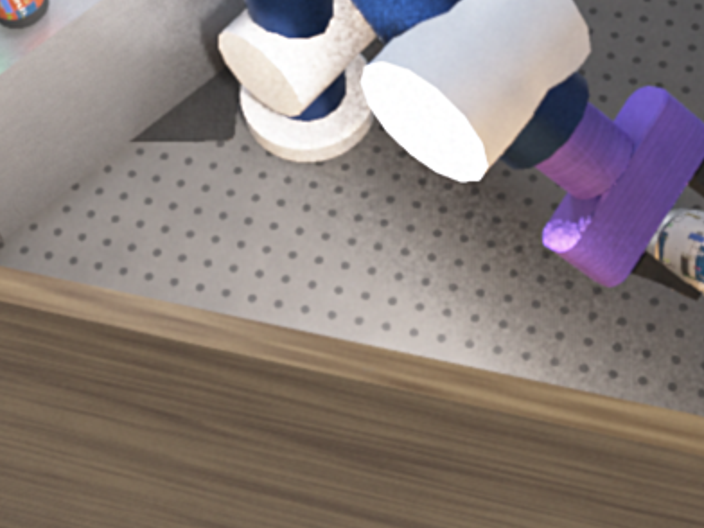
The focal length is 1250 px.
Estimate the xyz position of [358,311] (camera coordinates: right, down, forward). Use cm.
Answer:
(0.6, 4.7, 122.8)

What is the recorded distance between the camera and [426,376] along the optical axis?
64.7 centimetres

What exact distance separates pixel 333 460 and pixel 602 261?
0.258 metres

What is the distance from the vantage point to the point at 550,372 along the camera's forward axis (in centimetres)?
119.1

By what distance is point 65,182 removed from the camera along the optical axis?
1289 millimetres

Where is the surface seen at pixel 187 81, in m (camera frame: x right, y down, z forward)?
(-0.176, -0.195, 1.321)

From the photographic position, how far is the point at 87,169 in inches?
51.23

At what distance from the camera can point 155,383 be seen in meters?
0.748

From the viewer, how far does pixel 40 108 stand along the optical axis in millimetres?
1173

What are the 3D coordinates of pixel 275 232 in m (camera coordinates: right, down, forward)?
(-0.078, -0.032, 1.269)

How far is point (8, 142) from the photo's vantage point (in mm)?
1174

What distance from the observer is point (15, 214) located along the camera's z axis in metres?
1.265

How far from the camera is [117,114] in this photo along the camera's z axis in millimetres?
1270
